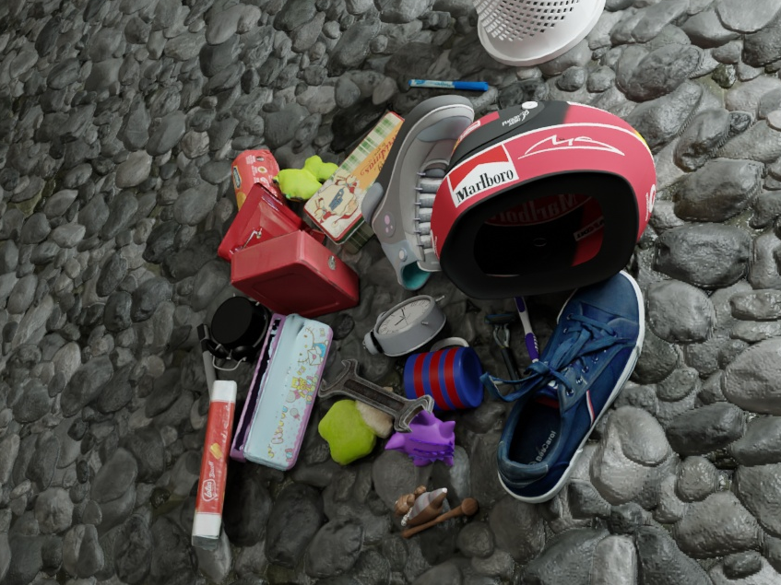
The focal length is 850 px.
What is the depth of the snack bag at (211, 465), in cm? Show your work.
Opposite edges: (223, 380), (205, 549)
Real span across the line of sight ≈ 23.6 cm
Span in the image = √((223 - 205)² + (549 - 380)²) = 170 px
Depth = focal length · real span / span in the image = 850 · 23.6 / 170 = 118.0 cm
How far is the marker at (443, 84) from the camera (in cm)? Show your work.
Opposite edges: (407, 84), (489, 87)
Real span across the line of sight ≈ 12.4 cm
Span in the image = √((489 - 407)² + (87 - 84)²) = 82 px
Depth = focal length · real span / span in the image = 850 · 12.4 / 82 = 128.5 cm
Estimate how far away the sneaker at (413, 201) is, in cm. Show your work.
Opposite edges: (451, 94), (405, 289)
Real span across the line of sight ≈ 26.1 cm
Span in the image = √((451 - 405)² + (289 - 94)²) = 200 px
Depth = focal length · real span / span in the image = 850 · 26.1 / 200 = 110.9 cm
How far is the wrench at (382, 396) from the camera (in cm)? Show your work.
Opposite edges: (339, 370), (431, 410)
Real span across the line of sight ≈ 12.5 cm
Span in the image = √((431 - 339)² + (410 - 370)²) = 100 px
Depth = focal length · real span / span in the image = 850 · 12.5 / 100 = 106.2 cm
